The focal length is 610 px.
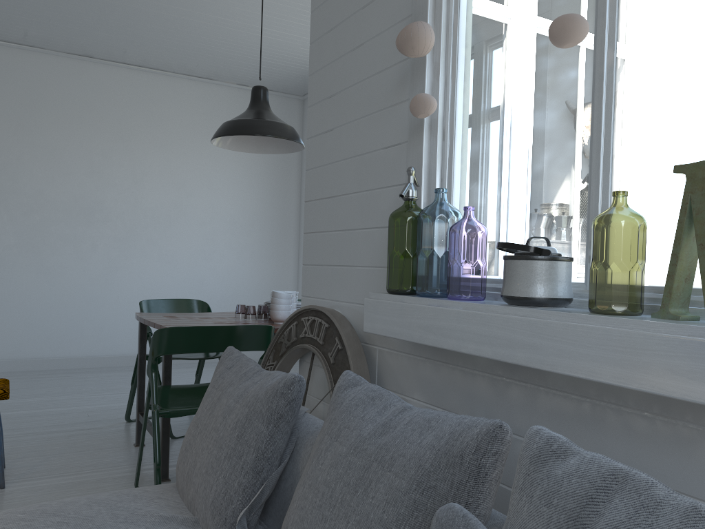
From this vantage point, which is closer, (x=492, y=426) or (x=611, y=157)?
(x=492, y=426)

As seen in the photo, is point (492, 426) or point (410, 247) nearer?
point (492, 426)

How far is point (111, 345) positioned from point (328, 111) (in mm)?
5728

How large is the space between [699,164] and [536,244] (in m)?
0.58

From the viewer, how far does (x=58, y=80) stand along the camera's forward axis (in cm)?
705

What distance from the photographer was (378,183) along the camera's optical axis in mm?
2310

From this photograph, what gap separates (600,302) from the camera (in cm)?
831

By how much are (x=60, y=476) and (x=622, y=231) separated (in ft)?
25.3

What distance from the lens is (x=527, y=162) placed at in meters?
1.74

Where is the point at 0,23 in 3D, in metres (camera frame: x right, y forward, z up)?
(-3.60, 6.25, 2.58)

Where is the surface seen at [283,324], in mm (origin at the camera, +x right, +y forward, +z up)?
(-327, 2885, -229)

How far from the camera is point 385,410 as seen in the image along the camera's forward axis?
1.46 m

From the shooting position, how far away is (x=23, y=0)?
18.6 feet

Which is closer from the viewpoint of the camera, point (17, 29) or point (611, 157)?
point (611, 157)

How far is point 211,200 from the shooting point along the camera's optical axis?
7.97m

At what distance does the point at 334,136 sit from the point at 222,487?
5.01 ft

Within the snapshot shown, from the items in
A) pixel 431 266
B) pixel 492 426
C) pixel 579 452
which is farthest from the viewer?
pixel 431 266

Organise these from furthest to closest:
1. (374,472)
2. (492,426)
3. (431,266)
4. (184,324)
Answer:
(431,266)
(184,324)
(374,472)
(492,426)

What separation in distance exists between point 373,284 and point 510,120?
2.67ft

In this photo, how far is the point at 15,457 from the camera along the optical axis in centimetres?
397

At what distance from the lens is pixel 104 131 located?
24.0 ft

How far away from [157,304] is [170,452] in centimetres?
132

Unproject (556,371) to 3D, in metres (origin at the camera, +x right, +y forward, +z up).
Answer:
(0.45, 1.33, -0.21)
